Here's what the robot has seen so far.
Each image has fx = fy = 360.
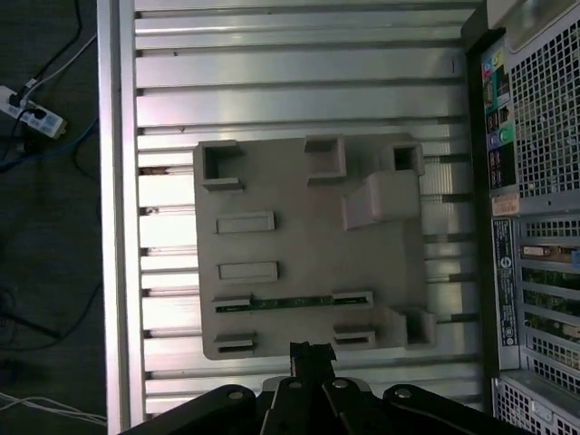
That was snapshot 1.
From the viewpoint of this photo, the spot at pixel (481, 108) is 34.1 centimeters away.
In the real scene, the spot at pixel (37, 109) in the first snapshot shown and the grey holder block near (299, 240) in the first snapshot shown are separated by 122.0 centimeters, point to point.
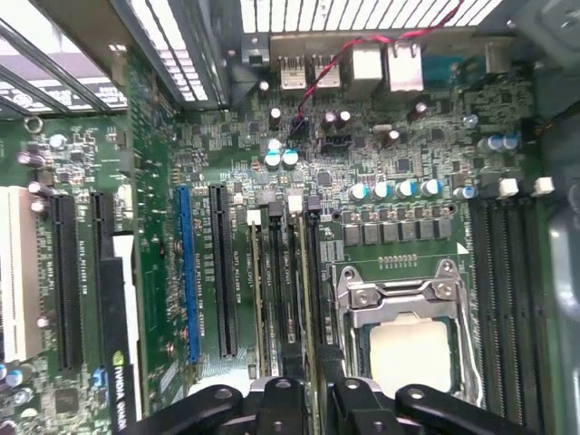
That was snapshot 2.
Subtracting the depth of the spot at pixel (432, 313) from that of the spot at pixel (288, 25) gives -3.6 centimeters.
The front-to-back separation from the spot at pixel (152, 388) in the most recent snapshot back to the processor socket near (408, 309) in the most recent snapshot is 6.8 centimeters.
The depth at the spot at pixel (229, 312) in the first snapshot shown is 32.1 centimeters.
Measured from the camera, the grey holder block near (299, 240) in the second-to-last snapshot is 34.4 centimeters away.
